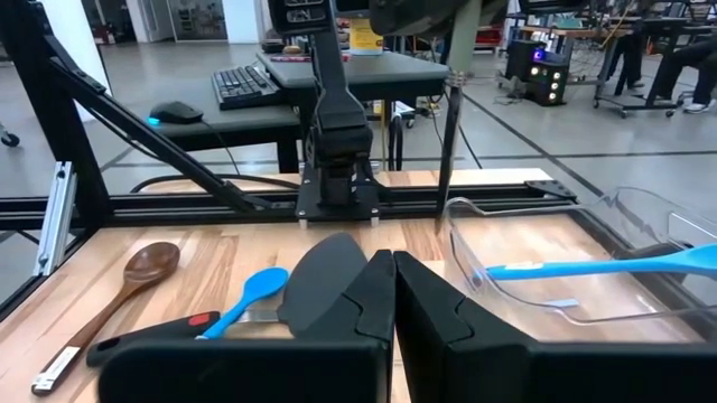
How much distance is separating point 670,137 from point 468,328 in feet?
15.095

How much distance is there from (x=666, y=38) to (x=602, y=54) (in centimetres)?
105.1

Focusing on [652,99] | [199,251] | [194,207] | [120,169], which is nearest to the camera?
[199,251]

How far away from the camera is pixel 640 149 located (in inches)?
127.40

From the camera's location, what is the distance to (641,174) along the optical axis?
110.52 inches

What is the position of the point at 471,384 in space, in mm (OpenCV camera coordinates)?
(15, 25, 50)

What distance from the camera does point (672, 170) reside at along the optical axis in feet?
9.328

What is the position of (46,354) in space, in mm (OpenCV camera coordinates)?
(-301, 146, 349)

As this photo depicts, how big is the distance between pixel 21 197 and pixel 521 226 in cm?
79.6

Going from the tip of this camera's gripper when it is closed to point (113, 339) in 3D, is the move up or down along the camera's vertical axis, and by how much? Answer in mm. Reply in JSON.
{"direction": "down", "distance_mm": 113}

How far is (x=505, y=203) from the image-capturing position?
0.579m

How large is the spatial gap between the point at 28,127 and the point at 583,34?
627.0 centimetres

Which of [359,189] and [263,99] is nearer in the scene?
[359,189]

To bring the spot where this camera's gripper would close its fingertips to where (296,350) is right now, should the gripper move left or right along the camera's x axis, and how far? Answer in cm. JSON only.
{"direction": "left", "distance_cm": 1.7}

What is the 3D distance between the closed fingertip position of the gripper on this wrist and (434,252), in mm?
397

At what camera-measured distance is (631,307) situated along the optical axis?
1.312 ft

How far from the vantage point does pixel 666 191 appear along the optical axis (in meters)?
2.545

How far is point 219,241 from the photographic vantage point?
20.41 inches

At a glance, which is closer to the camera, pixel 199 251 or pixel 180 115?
pixel 199 251

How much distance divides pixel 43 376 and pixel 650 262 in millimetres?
555

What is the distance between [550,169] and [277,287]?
2969 millimetres

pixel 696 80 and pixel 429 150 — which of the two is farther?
pixel 696 80

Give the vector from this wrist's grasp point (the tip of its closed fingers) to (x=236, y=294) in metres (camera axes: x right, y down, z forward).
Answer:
(-0.152, 0.088, 0.312)

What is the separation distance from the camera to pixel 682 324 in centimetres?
37.8

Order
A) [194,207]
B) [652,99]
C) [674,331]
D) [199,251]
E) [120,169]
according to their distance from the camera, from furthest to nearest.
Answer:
[652,99] > [120,169] > [194,207] > [199,251] > [674,331]

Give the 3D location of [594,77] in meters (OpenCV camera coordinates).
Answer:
(3.236, -1.717, 4.985)

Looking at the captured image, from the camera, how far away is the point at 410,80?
907mm
